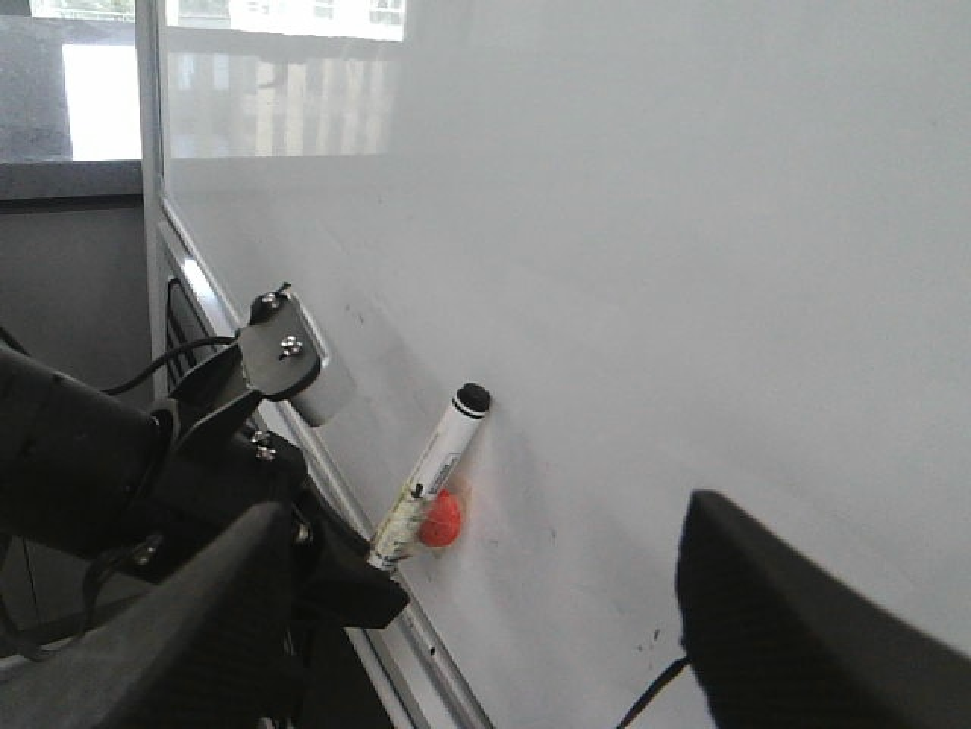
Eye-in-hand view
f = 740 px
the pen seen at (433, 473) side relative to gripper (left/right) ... Left
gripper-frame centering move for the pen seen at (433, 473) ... 24 millimetres left, 95 millimetres down
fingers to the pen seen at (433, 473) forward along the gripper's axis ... 189 millimetres
